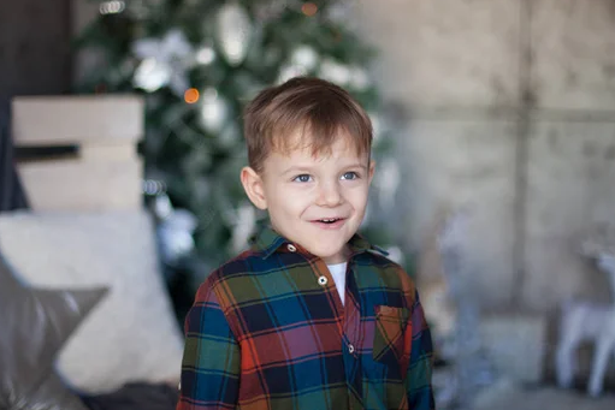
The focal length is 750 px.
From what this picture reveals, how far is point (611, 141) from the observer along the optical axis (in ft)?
11.6

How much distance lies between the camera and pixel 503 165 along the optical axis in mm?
3596

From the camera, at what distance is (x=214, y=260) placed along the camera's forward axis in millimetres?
2680

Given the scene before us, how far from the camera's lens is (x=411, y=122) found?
3579 millimetres

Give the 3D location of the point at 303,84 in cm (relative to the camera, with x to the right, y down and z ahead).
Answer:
(-1, -20, 126)

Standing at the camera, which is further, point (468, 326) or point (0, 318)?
point (468, 326)

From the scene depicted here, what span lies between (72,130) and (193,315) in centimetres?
129

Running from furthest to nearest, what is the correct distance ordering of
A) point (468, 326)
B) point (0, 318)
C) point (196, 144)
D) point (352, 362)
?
point (468, 326)
point (196, 144)
point (0, 318)
point (352, 362)

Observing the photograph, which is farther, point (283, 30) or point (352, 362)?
point (283, 30)

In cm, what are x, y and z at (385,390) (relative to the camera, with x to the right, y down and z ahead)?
(13, 30, 122)

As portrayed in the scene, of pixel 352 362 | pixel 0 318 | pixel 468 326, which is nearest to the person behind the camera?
pixel 352 362

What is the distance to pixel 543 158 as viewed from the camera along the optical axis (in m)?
3.57

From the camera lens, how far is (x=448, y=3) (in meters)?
3.55

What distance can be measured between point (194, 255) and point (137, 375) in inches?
30.0

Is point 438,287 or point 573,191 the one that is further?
point 573,191

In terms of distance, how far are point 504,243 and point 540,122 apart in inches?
23.7

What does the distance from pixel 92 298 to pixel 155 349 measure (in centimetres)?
23

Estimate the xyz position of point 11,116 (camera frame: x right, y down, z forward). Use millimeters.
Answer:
(-855, -257, 2169)

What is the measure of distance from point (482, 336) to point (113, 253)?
6.11 feet

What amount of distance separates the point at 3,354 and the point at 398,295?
924 mm

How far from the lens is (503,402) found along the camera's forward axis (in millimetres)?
3115

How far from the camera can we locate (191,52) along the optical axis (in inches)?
104

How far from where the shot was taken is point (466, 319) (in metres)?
3.24
